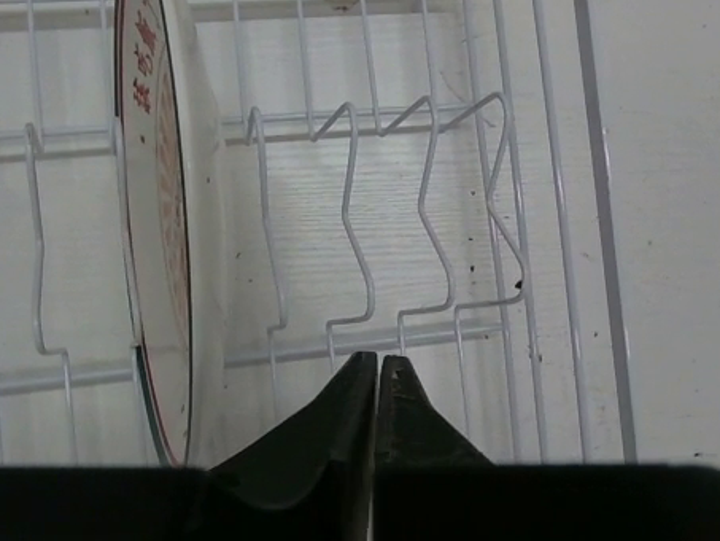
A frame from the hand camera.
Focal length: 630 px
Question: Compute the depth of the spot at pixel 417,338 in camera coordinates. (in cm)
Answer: It's 31.9cm away.

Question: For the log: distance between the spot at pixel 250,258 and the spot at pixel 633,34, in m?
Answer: My estimate is 0.240m.

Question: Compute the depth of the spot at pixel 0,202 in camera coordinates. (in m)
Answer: 0.310m from the camera.

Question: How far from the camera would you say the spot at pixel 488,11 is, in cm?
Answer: Close to 33.3cm.

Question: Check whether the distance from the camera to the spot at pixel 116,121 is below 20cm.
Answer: no

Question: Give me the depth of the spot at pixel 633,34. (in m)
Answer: Depth: 0.337m.

